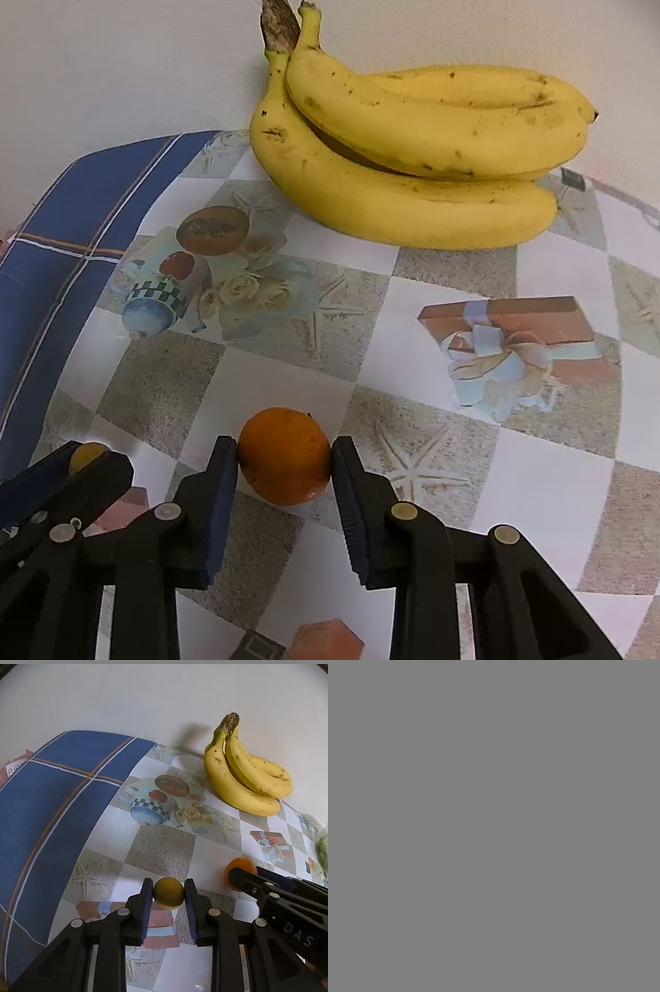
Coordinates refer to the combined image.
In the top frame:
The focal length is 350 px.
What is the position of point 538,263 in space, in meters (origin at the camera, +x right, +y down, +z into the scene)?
(0.116, -0.038, 0.165)

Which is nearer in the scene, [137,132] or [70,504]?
[70,504]

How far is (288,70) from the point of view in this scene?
14.1 cm

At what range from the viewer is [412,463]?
0.13 metres

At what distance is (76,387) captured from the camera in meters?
0.17

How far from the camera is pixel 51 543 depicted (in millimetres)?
49

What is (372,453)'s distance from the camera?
0.14m

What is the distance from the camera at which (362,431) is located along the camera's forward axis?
0.461 ft

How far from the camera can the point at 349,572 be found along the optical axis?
0.379ft

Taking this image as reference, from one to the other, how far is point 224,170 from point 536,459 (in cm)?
26.6

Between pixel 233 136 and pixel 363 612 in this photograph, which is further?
pixel 233 136

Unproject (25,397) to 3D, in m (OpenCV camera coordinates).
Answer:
(-0.220, 0.046, 0.178)

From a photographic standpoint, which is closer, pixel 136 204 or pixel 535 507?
pixel 535 507

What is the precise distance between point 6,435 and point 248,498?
0.21m

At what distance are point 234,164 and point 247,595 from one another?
27.2 centimetres

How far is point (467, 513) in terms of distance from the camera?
0.12 metres

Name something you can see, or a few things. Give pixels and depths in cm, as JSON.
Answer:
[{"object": "patterned tablecloth", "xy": [538, 535], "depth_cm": 10.9}, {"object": "orange", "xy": [286, 456], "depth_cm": 10.9}]

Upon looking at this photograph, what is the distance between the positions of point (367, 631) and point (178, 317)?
185 millimetres
